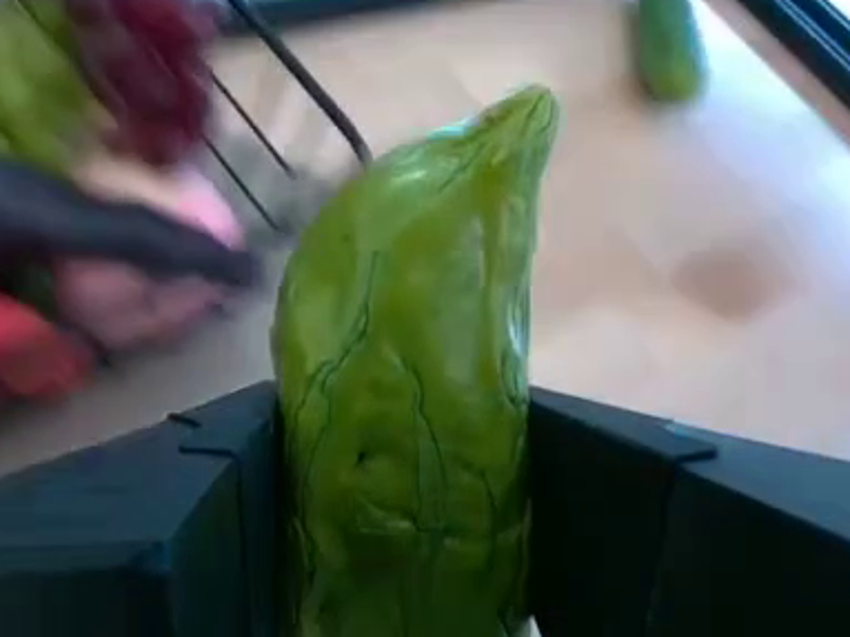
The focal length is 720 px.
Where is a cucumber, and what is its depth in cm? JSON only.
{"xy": [666, 29], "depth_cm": 53.2}
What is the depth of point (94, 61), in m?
0.250
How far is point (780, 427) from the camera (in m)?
0.397
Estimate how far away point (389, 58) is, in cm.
47.5
